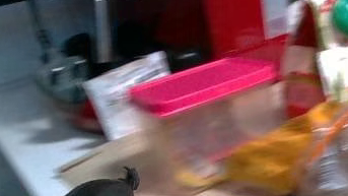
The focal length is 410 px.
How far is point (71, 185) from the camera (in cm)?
30.4
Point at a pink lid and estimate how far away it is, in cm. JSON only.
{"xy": [200, 101], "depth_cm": 24.1}
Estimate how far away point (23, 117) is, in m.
0.497
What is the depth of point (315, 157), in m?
0.199
